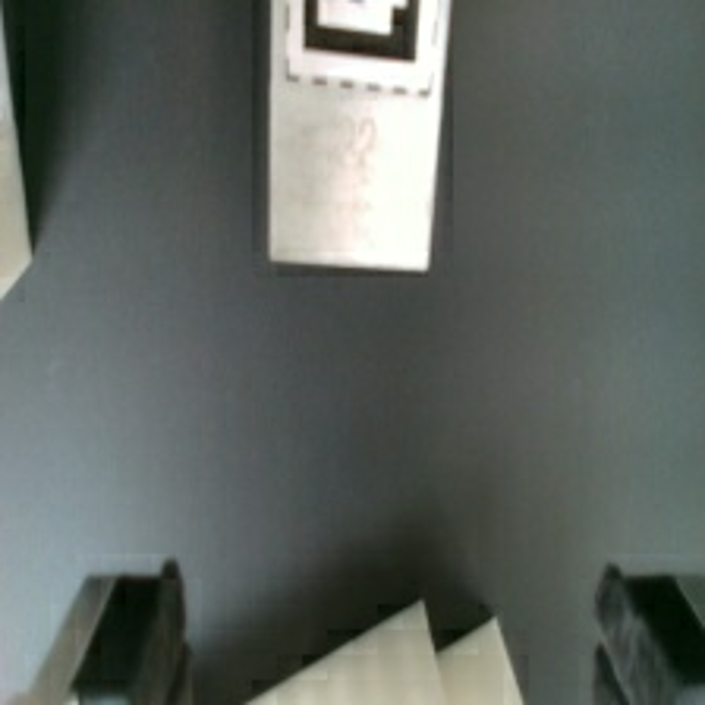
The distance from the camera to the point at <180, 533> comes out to 13 centimetres.
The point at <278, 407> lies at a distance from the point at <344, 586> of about 4 centimetres.
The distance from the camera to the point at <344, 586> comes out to 15 centimetres.
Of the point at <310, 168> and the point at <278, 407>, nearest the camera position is the point at <310, 168>.
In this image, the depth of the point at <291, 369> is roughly 13 centimetres.
